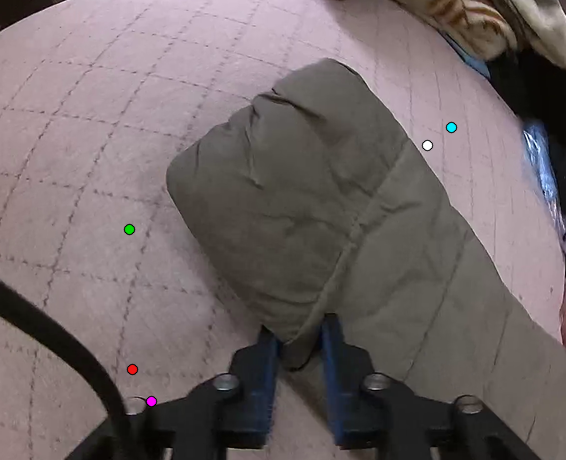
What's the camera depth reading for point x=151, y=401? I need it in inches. around 3.8 inches
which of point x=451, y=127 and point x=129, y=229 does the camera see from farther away point x=451, y=127
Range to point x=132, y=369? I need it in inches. around 3.8 inches
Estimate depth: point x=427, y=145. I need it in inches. around 8.1 inches
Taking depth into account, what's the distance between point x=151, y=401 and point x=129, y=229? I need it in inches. around 2.7 inches
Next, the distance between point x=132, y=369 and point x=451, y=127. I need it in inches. around 11.2 inches
